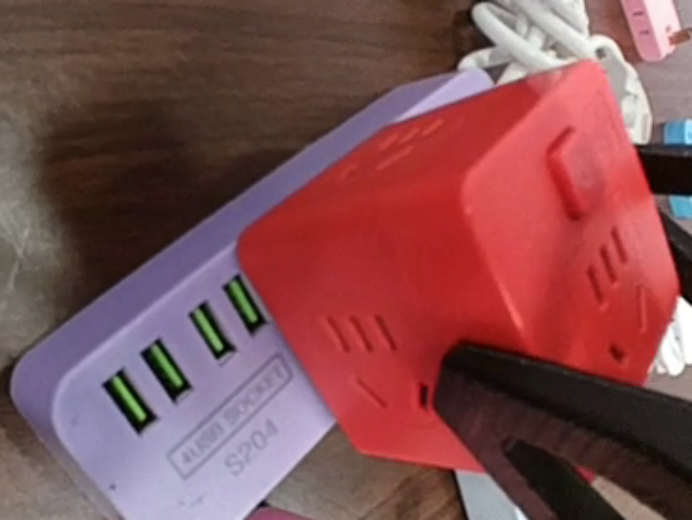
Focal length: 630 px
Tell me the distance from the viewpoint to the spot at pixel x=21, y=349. 12.3 cm
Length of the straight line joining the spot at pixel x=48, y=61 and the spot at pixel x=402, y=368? 10.2 cm
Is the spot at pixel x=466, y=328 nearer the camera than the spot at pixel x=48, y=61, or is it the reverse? The spot at pixel x=466, y=328
